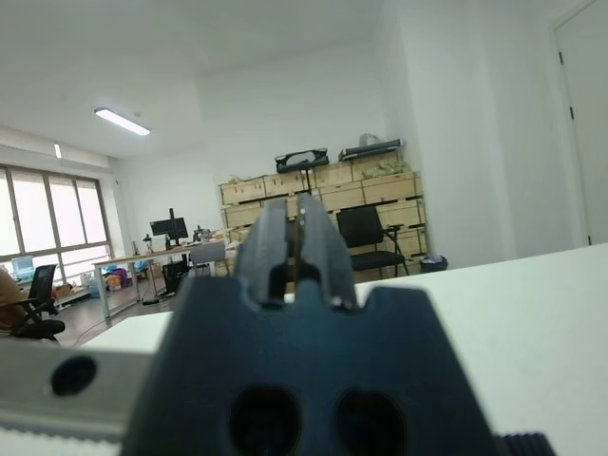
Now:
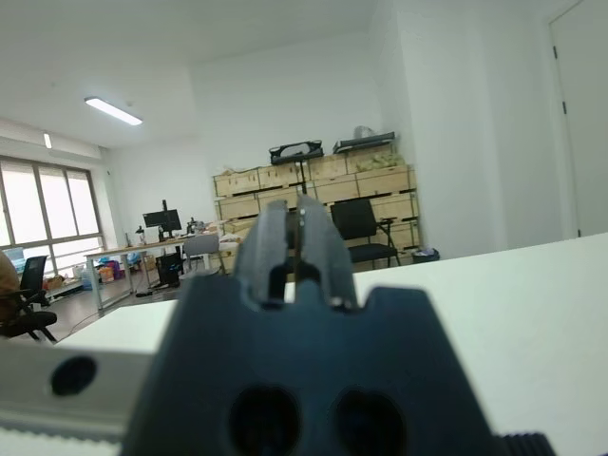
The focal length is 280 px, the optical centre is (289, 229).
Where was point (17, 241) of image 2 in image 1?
[27, 250]
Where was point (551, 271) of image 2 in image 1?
[563, 281]
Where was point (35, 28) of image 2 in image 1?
[46, 41]
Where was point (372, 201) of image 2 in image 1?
[379, 208]
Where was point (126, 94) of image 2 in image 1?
[135, 105]
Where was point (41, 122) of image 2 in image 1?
[49, 132]
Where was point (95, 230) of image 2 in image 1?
[103, 238]
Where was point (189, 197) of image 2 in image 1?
[196, 205]
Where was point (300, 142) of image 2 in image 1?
[306, 150]
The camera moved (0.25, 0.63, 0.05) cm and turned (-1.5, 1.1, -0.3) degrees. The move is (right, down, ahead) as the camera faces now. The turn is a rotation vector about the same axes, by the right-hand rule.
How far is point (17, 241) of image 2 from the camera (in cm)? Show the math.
Same point in image 1: (27, 250)
Lens distortion: small
Corrected for the turn = (27, 250) rotated by (1.5, -1.1, 0.3) degrees = (17, 242)
Disparity in y = 242 − 241 = 1 px, too small to triangulate
Depth by eye ≈ 429.3 cm
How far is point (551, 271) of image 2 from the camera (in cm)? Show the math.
Same point in image 1: (563, 281)
Lens distortion: small
Corrected for the turn = (563, 281) rotated by (1.5, -1.1, 0.3) degrees = (551, 274)
Disparity in y = 274 − 271 = 3 px, too small to triangulate
Depth by eye ≈ 50.6 cm
